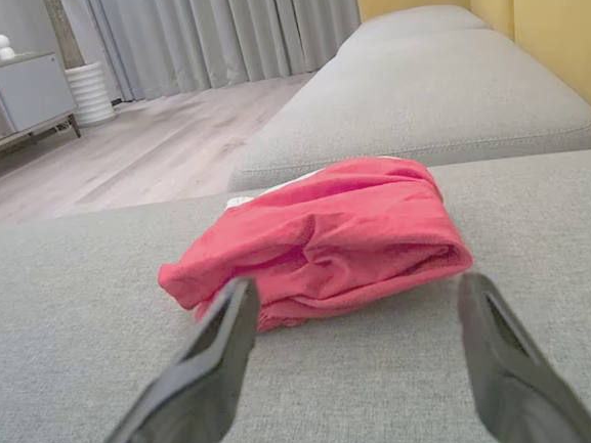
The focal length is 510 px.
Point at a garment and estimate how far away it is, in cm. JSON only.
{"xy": [343, 237], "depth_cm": 24.6}
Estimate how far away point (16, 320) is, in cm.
34.7
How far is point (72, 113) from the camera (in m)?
2.954
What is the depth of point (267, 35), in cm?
365.2
